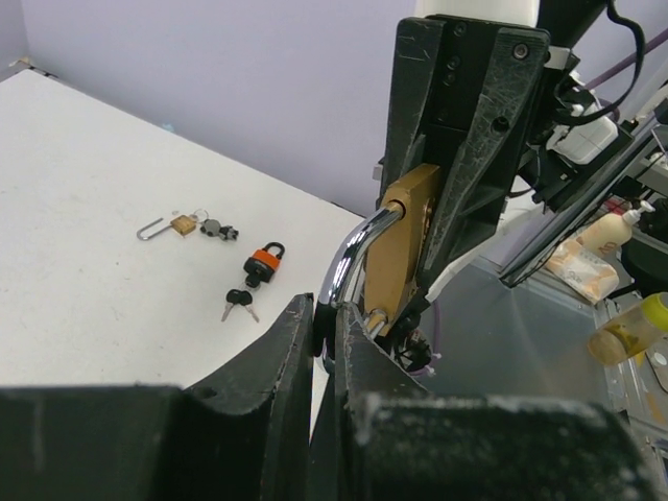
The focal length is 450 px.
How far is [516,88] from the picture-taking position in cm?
19.6

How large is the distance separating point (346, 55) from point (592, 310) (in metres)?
0.719

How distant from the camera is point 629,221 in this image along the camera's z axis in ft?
3.390

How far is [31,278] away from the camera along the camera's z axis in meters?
0.586

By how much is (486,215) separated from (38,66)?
0.980m

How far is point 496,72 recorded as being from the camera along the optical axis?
19.8 cm

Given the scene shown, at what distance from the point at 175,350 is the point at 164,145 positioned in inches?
16.21

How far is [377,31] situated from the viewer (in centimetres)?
70.0

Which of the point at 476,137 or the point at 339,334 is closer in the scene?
the point at 339,334

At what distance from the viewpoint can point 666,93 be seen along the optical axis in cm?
69.9

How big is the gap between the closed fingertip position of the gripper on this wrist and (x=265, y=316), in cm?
53.2

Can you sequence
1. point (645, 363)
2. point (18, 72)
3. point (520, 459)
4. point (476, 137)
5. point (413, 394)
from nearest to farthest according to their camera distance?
point (520, 459) < point (413, 394) < point (476, 137) < point (18, 72) < point (645, 363)

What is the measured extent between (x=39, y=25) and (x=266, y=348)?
0.993 m

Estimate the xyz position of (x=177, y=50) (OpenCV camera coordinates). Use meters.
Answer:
(-0.274, -0.351, 0.796)

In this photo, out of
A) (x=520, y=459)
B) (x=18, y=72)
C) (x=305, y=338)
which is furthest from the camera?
(x=18, y=72)

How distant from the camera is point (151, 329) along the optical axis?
0.596 m

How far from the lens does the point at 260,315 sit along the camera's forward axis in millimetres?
664

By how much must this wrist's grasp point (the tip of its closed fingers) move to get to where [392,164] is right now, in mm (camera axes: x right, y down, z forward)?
(30, -59, 63)

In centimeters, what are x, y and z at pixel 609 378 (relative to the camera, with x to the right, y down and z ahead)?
(51.7, 24.0, 83.0)

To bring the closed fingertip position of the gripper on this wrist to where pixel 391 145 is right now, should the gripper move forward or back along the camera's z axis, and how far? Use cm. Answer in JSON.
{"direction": "forward", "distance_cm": 6.4}

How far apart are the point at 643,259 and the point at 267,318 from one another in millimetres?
1384

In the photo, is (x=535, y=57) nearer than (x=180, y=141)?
Yes

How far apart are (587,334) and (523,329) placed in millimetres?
157

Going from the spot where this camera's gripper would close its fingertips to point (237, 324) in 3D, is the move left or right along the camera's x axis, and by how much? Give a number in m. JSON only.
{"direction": "left", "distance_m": 0.134}

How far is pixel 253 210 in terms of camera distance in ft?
2.609

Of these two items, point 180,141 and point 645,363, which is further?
point 645,363

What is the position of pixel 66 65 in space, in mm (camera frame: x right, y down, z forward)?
(-511, -353, 866)
